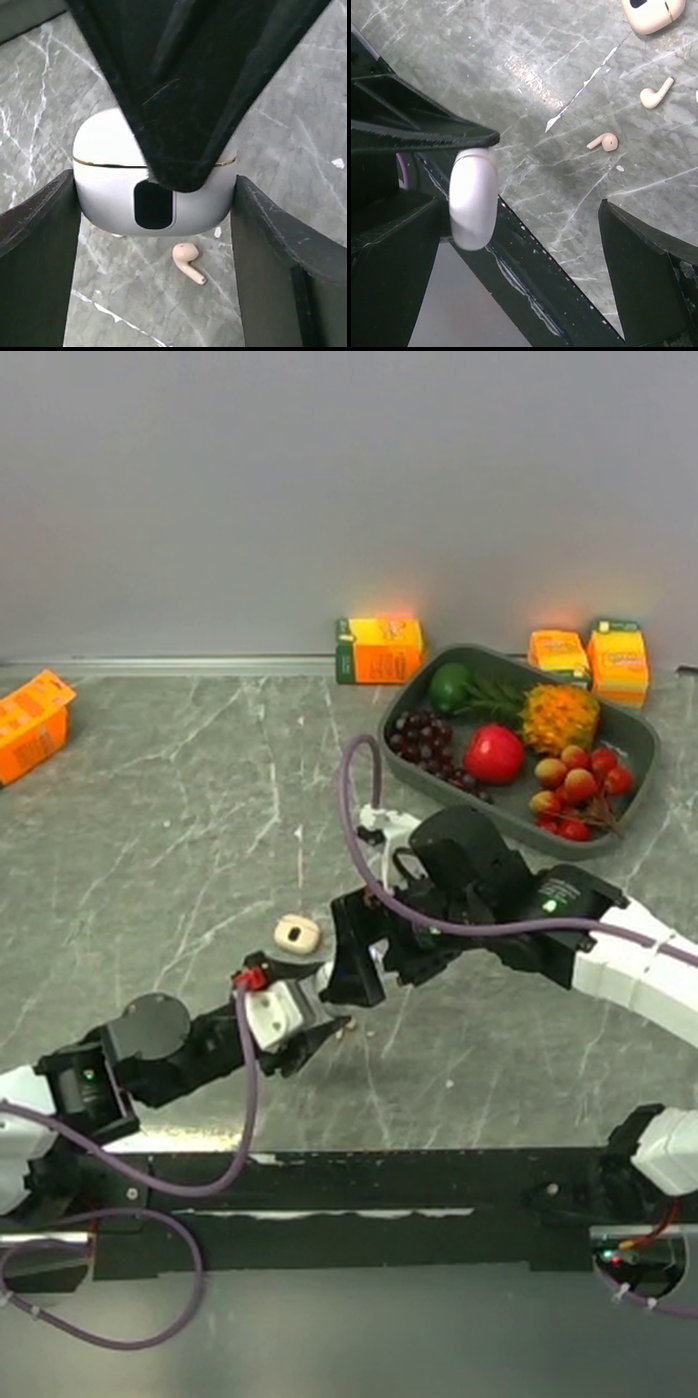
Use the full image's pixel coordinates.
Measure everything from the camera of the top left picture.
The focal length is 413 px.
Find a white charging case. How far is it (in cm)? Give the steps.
Pixel: (110, 180)
Edge pixels: (72, 153), (225, 215)
Apparent span = √((225 − 72)² + (215 − 153)²) = 165 px
Physical span ≈ 5.3 cm
Depth = focal length × physical span ÷ apparent span = 413 × 5.3 ÷ 165 = 13.3 cm
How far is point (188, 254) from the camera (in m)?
0.288
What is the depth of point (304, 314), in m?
0.064
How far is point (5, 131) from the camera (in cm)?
40.4
